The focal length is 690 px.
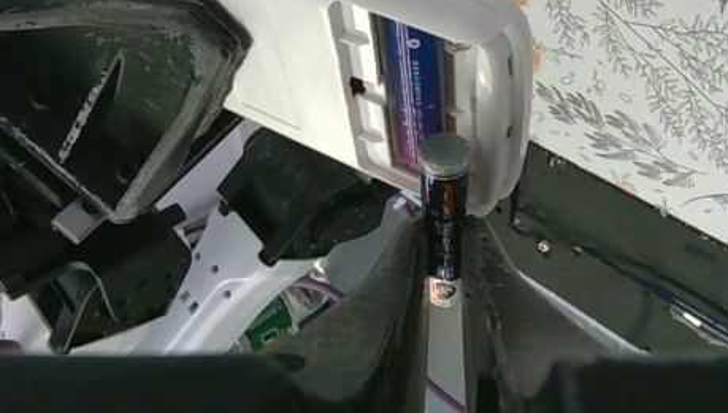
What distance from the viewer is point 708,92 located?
1.041 feet

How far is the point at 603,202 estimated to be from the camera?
414 mm

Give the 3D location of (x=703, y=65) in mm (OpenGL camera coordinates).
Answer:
(165, 68, -312)

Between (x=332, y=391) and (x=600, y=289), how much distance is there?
1.429ft

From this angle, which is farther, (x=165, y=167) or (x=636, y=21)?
(x=636, y=21)

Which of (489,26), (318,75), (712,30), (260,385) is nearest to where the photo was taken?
(260,385)

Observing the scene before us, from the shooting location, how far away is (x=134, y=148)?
19.4 centimetres

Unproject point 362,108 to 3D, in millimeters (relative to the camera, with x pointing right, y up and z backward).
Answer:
(0, 21, -145)

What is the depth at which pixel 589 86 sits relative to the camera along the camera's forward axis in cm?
37.5

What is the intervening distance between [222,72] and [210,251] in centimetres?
32.4

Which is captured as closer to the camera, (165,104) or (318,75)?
(318,75)

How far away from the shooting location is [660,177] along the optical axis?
0.368 metres

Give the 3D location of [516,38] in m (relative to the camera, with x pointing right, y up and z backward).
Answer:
(0.026, 0.028, -0.113)

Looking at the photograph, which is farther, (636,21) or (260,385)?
(636,21)

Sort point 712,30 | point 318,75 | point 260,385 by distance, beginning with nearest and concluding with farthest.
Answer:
point 260,385 → point 318,75 → point 712,30

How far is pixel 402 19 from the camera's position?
0.382 ft

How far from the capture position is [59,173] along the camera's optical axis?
200 millimetres

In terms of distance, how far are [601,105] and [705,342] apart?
158 mm

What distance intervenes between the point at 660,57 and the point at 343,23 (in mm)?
257

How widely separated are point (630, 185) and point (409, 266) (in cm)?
31.3

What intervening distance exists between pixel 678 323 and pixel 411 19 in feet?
1.191

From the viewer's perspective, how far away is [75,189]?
20.2cm

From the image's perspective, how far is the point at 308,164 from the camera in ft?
1.433
